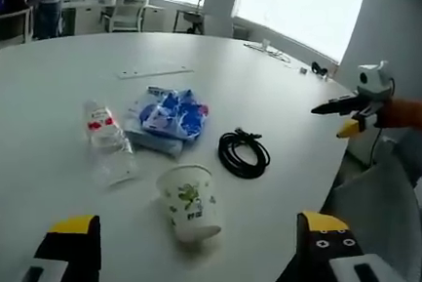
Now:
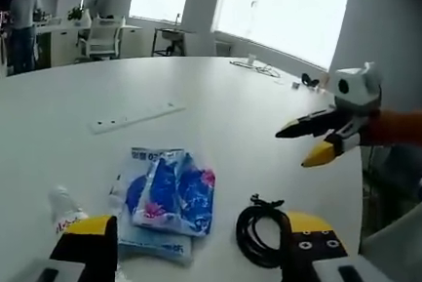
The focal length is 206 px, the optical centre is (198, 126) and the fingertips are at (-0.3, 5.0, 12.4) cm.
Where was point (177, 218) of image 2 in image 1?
[175, 123]
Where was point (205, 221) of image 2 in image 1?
[195, 131]
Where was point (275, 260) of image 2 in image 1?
[250, 172]
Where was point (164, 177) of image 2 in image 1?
[170, 103]
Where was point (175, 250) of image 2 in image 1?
[170, 146]
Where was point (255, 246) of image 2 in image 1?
[233, 159]
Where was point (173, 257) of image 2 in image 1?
[167, 149]
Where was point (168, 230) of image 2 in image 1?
[167, 134]
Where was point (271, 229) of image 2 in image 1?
[249, 155]
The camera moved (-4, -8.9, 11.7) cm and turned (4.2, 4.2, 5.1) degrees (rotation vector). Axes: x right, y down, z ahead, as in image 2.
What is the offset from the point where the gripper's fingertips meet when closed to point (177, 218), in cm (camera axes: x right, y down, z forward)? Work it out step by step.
Match in image 1: (175, 123)
Lens distortion: too large to triangulate
Estimated depth ≈ 23.0 cm
Right of the camera ≈ -2.5 cm
Down from the camera ≈ 11.0 cm
Offset = (right, down, depth) - fingertips = (-2.5, 11.0, 23.0) - (-0.3, 5.0, 12.4) = (-2.2, 6.0, 10.6) cm
Between the fingers? no
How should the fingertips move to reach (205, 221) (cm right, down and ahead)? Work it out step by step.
Match in image 1: (195, 131)
Lens distortion: too large to triangulate
Estimated depth ≈ 25.9 cm
Right of the camera ≈ 0.9 cm
Down from the camera ≈ 13.0 cm
Offset = (right, down, depth) - fingertips = (0.9, 13.0, 25.9) - (-0.3, 5.0, 12.4) = (1.2, 8.0, 13.5) cm
Between the fingers? no
